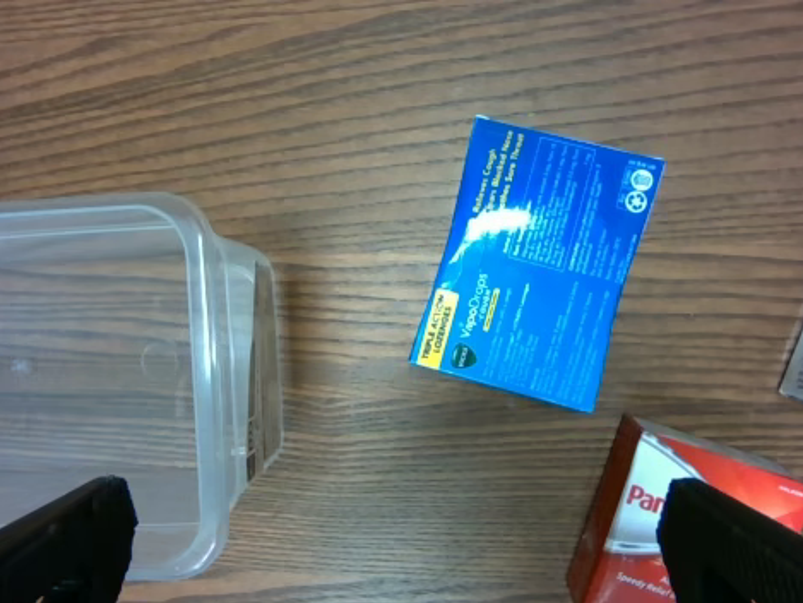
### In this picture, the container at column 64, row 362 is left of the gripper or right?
Left

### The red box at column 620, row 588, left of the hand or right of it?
Right

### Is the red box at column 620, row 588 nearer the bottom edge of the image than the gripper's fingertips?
Yes

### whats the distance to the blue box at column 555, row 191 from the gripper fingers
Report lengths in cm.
17.8 centimeters

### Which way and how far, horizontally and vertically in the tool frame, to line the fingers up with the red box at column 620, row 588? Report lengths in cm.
Right: 9.7 centimeters; down: 13.2 centimeters

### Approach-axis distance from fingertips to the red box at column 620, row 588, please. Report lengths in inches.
3.5 inches

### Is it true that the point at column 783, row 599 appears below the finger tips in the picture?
Yes

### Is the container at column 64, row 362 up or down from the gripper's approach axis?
Down

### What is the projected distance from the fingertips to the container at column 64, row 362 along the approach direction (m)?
0.189 meters

